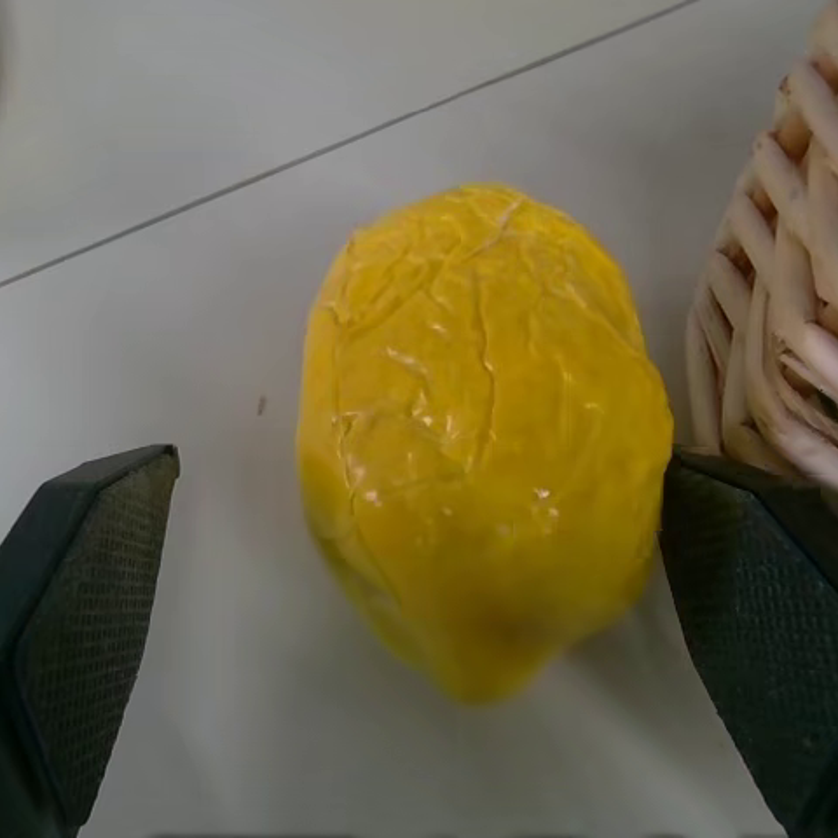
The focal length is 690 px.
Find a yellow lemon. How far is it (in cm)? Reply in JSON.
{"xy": [486, 439], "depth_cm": 7.5}
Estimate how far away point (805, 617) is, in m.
0.065
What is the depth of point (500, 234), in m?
0.090
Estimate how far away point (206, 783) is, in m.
0.091
